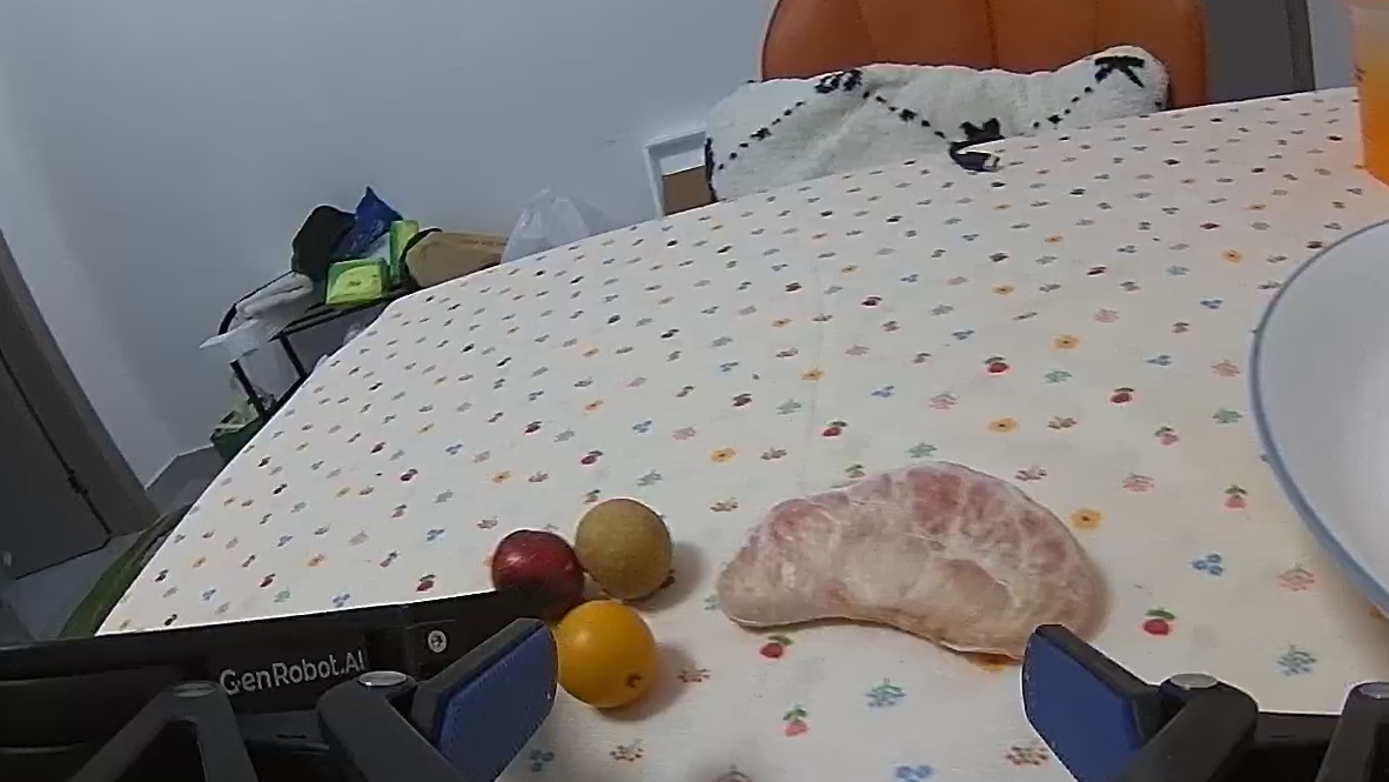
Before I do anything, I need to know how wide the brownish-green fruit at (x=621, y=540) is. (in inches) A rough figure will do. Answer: 1 inch
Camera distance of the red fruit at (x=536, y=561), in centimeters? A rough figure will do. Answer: 21 centimeters
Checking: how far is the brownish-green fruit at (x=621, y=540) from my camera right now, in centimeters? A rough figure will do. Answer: 22 centimeters
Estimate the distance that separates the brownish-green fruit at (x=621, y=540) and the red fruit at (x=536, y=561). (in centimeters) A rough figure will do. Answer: 2 centimeters
